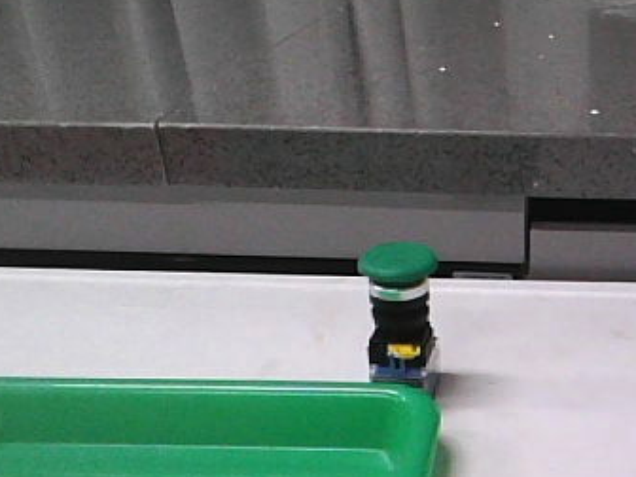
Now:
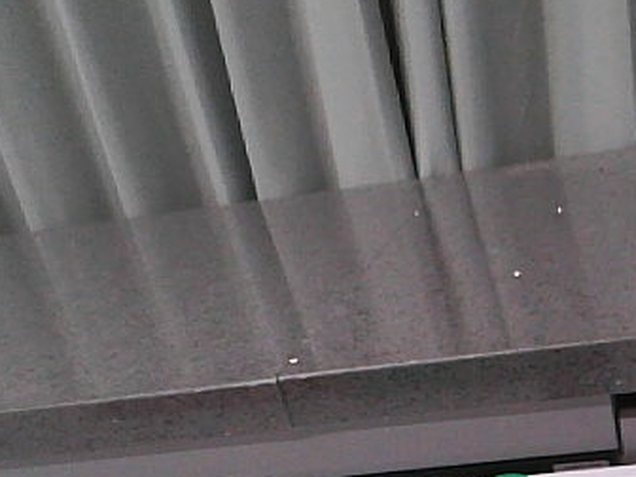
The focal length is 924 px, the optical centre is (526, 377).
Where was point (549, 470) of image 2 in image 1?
[448, 275]
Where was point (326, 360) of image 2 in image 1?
[215, 115]
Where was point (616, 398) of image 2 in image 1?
[530, 203]
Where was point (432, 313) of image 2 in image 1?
[342, 90]
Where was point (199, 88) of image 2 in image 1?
out of view
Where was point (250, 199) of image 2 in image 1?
out of view
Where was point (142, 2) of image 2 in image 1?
out of view
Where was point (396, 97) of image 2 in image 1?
out of view
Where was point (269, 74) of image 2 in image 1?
out of view
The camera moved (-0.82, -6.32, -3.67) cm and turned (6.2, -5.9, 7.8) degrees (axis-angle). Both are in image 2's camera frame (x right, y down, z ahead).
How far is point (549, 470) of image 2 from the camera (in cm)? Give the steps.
Same point in image 1: (448, 275)
Lens distortion: small
With the camera's turn undone = (448, 275) rotated by (-6.2, 5.9, -7.8) degrees = (537, 380)
Shift in y = 380 − 470 = -90 px
Pixels from centre = 380 − 377 = 3 px
Depth = (focal length × move down − pixels from centre × move ahead) / shift = (924 × (-6.32) − 3 × (-3.67)) / (-90) = (-5839.68 − (-11.01)) / (-90) = -5828.67 / (-90) = 64.8 cm
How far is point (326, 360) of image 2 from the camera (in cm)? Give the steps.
Same point in image 1: (215, 115)
Lens distortion: small
With the camera's turn undone = (215, 115) rotated by (-6.2, 5.9, -7.8) degrees = (299, 262)
Shift in y = 262 − 360 = -98 px
Pixels from centre = 262 − 377 = -115 px
Depth = (focal length × move down − pixels from centre × move ahead) / shift = (924 × (-6.32) − (-115) × (-3.67)) / (-98) = (-5839.68 − 422.05) / (-98) = -6261.73 / (-98) = 63.9 cm
